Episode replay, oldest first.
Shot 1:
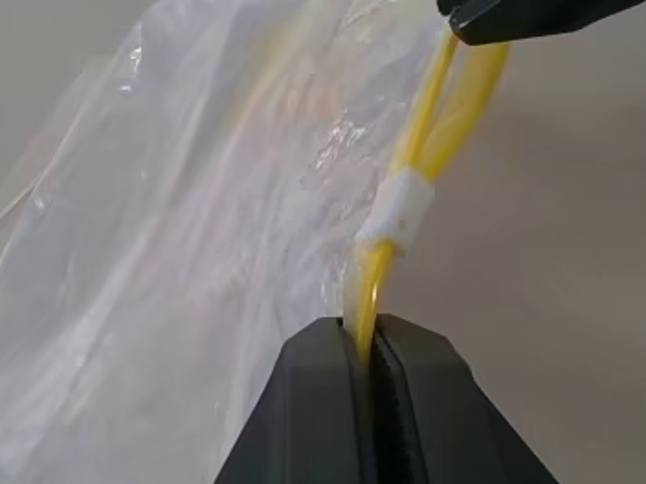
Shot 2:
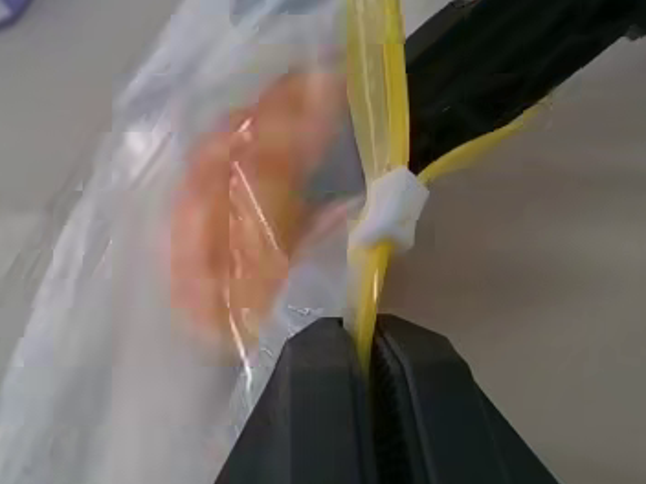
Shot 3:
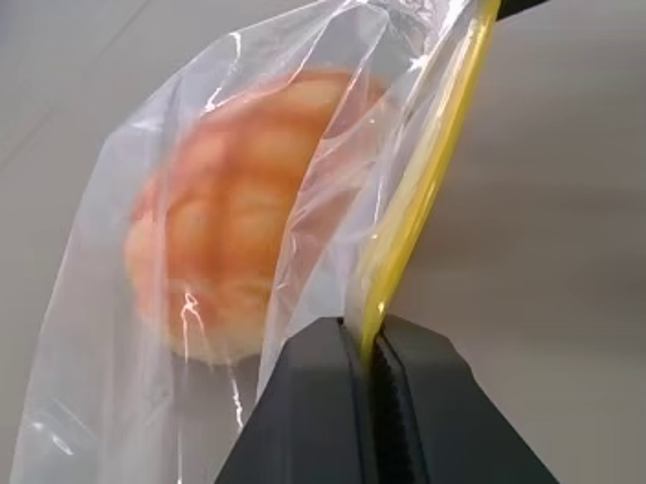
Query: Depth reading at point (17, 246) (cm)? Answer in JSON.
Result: {"answer_cm": 26}
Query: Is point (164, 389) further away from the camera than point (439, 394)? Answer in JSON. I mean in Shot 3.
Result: {"answer": true}
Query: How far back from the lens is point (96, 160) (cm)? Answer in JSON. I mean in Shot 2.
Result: {"answer_cm": 30}
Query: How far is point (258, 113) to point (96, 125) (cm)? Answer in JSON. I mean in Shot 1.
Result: {"answer_cm": 7}
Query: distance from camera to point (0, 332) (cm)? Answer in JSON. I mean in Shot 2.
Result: {"answer_cm": 25}
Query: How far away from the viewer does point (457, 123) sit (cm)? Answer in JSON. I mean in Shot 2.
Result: {"answer_cm": 15}
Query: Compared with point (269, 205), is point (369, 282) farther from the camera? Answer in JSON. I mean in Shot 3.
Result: {"answer": false}
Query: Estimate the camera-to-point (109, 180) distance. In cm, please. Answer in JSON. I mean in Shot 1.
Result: {"answer_cm": 24}
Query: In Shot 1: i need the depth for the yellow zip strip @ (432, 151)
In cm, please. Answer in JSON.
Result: {"answer_cm": 12}
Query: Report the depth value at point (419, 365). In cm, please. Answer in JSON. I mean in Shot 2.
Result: {"answer_cm": 8}
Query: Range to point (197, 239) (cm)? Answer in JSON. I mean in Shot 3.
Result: {"answer_cm": 18}
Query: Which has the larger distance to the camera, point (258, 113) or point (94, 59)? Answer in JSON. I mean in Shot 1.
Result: {"answer": "point (94, 59)"}
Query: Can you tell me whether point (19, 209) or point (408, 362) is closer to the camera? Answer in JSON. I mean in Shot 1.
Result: {"answer": "point (408, 362)"}
